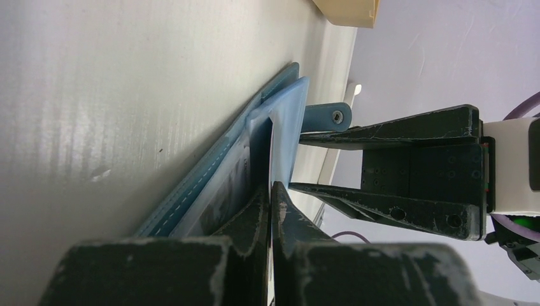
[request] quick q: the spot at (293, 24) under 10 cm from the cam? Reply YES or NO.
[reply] NO.
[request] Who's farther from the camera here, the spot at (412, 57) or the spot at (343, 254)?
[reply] The spot at (412, 57).
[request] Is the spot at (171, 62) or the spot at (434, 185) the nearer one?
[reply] The spot at (171, 62).
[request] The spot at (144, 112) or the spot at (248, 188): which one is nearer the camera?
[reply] The spot at (144, 112).
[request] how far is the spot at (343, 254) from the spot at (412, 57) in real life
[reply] 73.1 cm.
